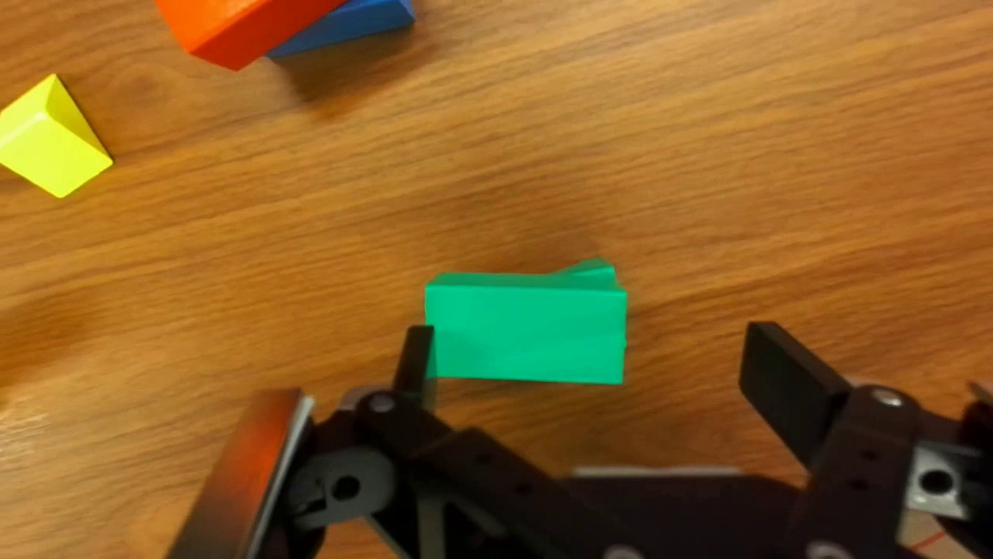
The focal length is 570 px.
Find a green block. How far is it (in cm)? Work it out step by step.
Pixel: (529, 327)
Edge pixels: (426, 321), (625, 321)
Span in pixels = 625 - 426 = 199 px
Real span ≈ 6.0 cm
Depth = focal length · real span / span in pixels = 570 · 6.0 / 199 = 17.2 cm
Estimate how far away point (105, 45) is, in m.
0.23
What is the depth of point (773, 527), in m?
0.08
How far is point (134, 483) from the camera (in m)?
0.26
